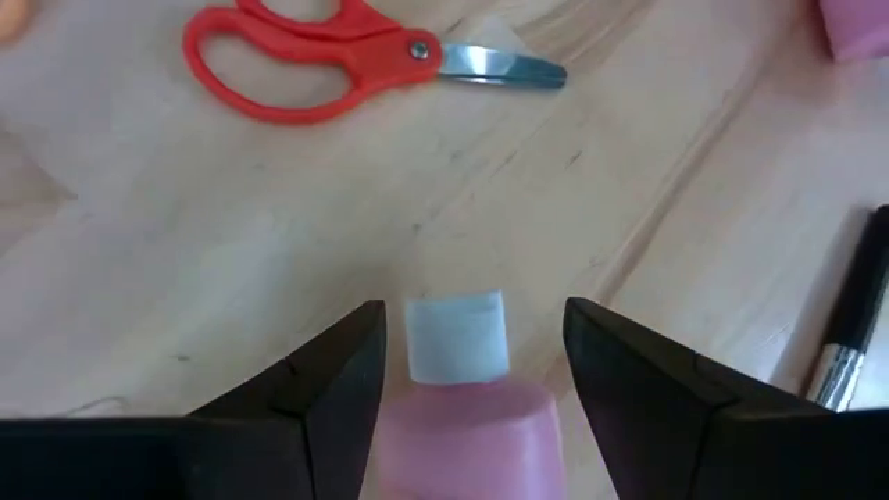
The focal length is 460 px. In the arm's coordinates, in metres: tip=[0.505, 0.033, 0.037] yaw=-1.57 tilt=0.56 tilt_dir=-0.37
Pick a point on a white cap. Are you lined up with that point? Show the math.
White cap: pixel (459, 349)
Where the gripper would land: (479, 323)
Gap right in the picture ≈ -0.005 m
Gap up in the picture ≈ -0.007 m
Picture right, in the arm's axes = (cos(yaw), sin(yaw)) = (cos(-1.57), sin(-1.57)) = (0.001, -1.000)
Picture up, in the arm's axes = (-sin(yaw), cos(yaw)) = (1.000, 0.001)
Move = gap right * picture right + gap up * picture up = -0.005 * (0.001, -1.000) + (-0.007) * (1.000, 0.001) = (-0.007, 0.005) m
New position = tip + move = (0.505, 0.033) + (-0.007, 0.005) = (0.498, 0.038) m
Length of the move = sqrt((-0.007)^2 + 0.005^2) = 0.009 m
Lined up (within 0.02 m)? 0.009 < 0.02, so yes
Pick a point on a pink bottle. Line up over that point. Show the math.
Pink bottle: pixel (467, 432)
Where the gripper would land: (479, 323)
Gap right in the picture ≈ -0.004 m
Gap up in the picture ≈ -0.026 m
Picture right, in the arm's axes = (cos(yaw), sin(yaw)) = (cos(-1.57), sin(-1.57)) = (0.001, -1.000)
Picture up, in the arm's axes = (-sin(yaw), cos(yaw)) = (1.000, 0.001)
Move = gap right * picture right + gap up * picture up = -0.004 * (0.001, -1.000) + (-0.026) * (1.000, 0.001) = (-0.026, 0.004) m
New position = tip + move = (0.505, 0.033) + (-0.026, 0.004) = (0.479, 0.037) m
Length of the move = sqrt((-0.026)^2 + 0.004^2) = 0.026 m
Lined up before moving (within 0.02 m)? 0.026 >= 0.02, so no
